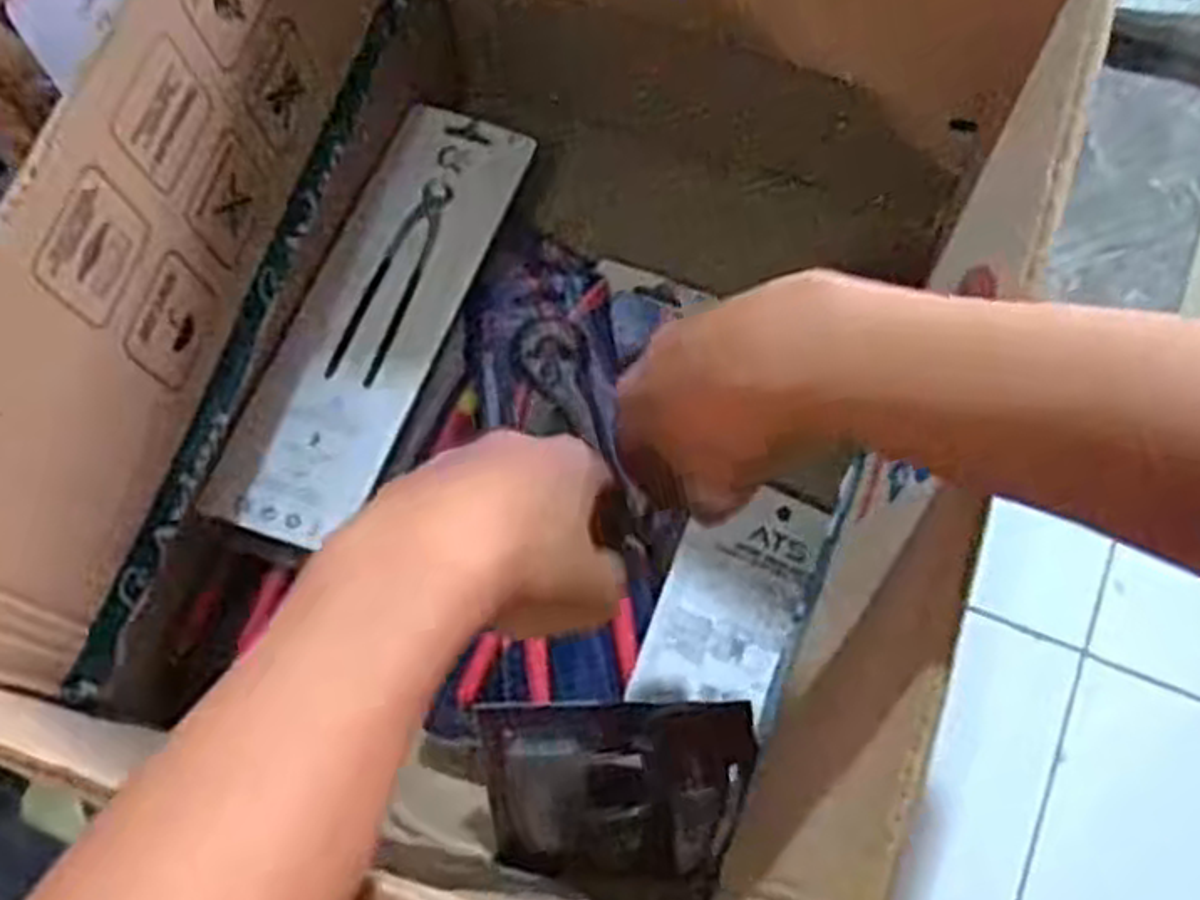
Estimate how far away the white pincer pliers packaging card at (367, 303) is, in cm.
62.9
